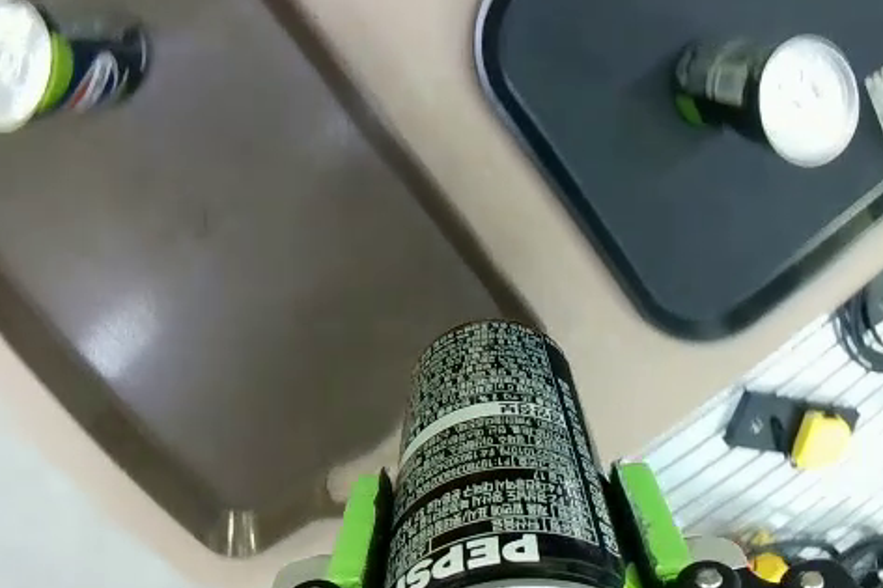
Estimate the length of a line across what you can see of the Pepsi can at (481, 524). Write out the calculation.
Physical span ≈ 4.2 cm
Endpoints: (388, 532), (613, 515)
Apparent span = √((613 - 388)² + (532 - 515)²) = 226 px
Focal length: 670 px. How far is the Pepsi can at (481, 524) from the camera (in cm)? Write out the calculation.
Distance from the camera = focal length · physical span / apparent span = 670 · 4.2 / 226 = 12.5 cm
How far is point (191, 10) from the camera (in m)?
0.315
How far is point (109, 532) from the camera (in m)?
0.452
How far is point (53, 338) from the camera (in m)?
0.380
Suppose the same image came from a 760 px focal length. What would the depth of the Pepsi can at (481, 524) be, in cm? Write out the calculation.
Distance from the camera = focal length · physical span / apparent span = 760 · 4.2 / 226 = 14.1 cm
